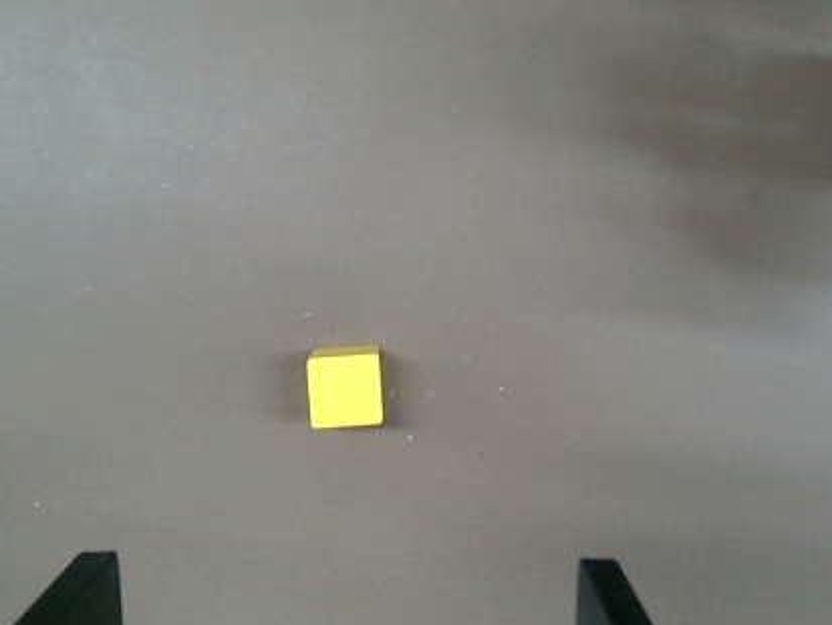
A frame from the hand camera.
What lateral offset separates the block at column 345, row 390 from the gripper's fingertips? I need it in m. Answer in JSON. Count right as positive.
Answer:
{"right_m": -0.028}
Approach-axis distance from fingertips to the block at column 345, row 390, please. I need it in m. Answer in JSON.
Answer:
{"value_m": 0.370}
